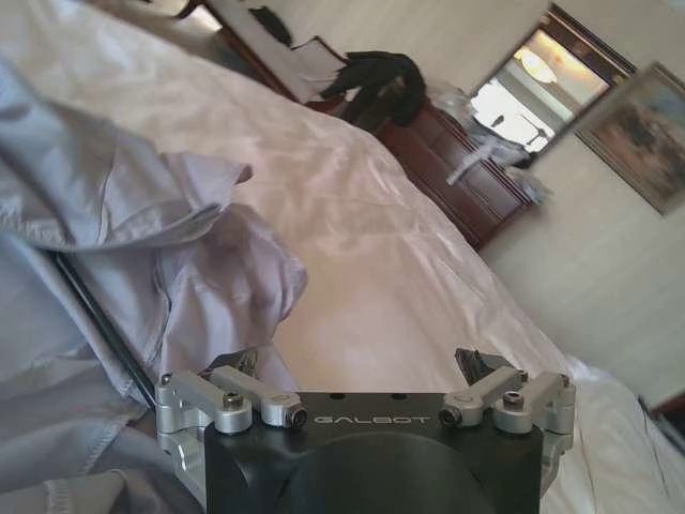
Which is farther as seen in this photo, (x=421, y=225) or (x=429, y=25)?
(x=429, y=25)

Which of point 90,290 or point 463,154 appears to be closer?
point 90,290

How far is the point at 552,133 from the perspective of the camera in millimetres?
3001

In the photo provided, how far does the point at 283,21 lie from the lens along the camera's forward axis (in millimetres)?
3835

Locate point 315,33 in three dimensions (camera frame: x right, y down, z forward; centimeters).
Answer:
(-20.3, -204.1, 377.3)

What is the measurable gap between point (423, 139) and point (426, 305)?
2486 millimetres

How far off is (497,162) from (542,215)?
25.32 inches

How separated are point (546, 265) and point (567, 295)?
0.265 metres

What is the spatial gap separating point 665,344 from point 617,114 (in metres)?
1.614

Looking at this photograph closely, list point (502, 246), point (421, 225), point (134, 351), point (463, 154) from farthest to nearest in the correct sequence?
point (502, 246) → point (463, 154) → point (421, 225) → point (134, 351)

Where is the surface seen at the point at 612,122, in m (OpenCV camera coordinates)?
(1.892, -0.940, 2.857)

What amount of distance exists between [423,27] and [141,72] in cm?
336.3

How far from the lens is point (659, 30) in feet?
8.930

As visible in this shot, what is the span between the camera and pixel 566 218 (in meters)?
3.048

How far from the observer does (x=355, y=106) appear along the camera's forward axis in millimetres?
2798

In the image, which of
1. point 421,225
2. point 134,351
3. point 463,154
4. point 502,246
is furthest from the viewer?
point 502,246

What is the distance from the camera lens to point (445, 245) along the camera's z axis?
48.98 inches

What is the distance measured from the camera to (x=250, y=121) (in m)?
0.734

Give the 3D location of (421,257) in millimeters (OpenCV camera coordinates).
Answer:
(185, -4, 931)

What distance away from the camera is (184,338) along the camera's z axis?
27.0 cm

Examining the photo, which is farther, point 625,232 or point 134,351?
point 625,232

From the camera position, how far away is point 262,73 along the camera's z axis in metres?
3.175

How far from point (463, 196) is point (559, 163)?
0.810 m
